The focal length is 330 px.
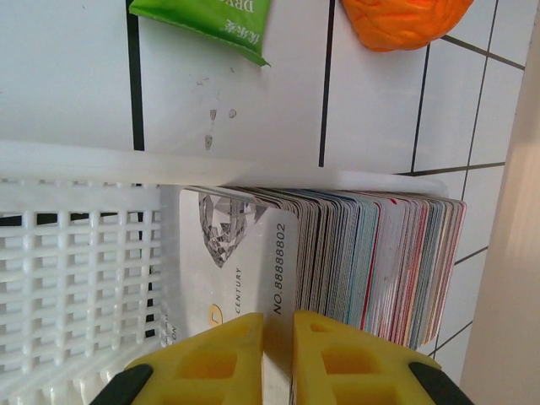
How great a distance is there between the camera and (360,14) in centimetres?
16.3

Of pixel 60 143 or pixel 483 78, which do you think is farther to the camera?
pixel 483 78

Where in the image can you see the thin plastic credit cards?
(380,253)

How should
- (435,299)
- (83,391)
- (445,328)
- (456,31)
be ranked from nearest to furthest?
1. (83,391)
2. (435,299)
3. (456,31)
4. (445,328)

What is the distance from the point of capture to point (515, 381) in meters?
0.421

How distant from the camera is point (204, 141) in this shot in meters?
0.141

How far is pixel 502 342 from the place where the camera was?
425 mm

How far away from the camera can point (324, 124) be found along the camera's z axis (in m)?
0.183

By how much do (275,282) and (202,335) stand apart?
0.025 meters

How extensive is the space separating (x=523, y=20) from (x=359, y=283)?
0.353 metres

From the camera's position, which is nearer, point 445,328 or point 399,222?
point 399,222

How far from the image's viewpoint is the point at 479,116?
30.5cm

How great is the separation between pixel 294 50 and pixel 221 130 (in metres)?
0.056

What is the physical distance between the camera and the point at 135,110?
0.398 ft

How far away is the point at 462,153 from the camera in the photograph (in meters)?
0.299

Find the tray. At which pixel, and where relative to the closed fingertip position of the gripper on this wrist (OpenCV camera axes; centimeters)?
[76, 278], offset (-7.2, -0.8, 2.6)

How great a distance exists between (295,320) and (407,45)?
0.495 ft

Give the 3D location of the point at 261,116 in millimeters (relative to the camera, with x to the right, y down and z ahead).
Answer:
(-4, -42, 156)

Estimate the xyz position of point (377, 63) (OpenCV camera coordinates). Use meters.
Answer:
(0.065, -0.086, 0.200)
